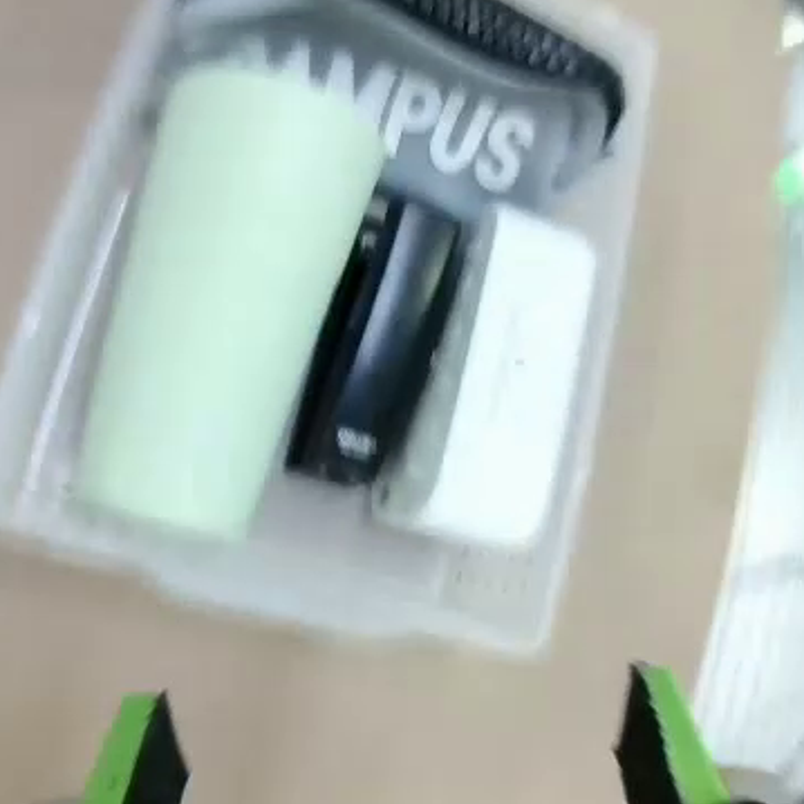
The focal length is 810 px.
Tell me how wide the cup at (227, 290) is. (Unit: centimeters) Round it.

~8cm

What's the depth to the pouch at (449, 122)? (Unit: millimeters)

~323mm

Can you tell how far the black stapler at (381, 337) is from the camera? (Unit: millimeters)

~317mm

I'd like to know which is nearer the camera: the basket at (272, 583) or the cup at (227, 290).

the cup

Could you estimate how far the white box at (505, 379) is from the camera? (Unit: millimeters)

~312mm

